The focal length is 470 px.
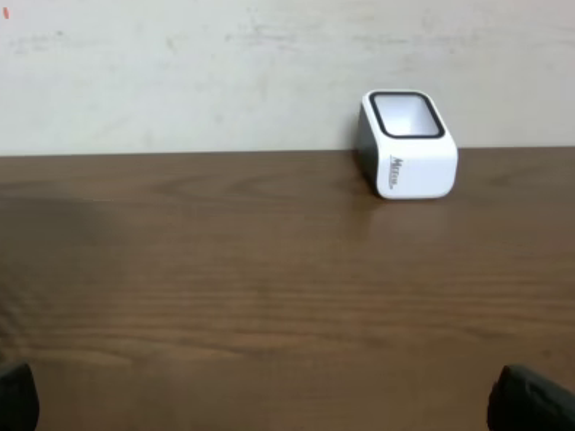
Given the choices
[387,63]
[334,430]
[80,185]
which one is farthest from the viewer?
[387,63]

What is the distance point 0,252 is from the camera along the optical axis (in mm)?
399

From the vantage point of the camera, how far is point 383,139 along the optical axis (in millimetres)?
497

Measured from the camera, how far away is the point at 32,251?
404 mm

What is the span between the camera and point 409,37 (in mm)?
567

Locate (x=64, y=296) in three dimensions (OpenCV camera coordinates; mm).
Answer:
(-175, 63, 359)

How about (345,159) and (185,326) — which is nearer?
(185,326)

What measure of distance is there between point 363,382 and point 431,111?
34.0 centimetres

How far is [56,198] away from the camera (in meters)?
0.486

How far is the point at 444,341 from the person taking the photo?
1.130ft

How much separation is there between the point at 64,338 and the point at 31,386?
25.6 cm

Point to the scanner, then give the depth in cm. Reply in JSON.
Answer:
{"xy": [409, 144], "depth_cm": 49.4}

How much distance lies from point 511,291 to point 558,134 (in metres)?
0.377

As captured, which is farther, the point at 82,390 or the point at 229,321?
the point at 229,321

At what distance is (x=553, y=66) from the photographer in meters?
0.619

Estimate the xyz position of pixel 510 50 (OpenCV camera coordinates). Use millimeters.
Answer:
(273, -203, 598)

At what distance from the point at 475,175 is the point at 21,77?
54.7 centimetres

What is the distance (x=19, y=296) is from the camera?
1.160ft
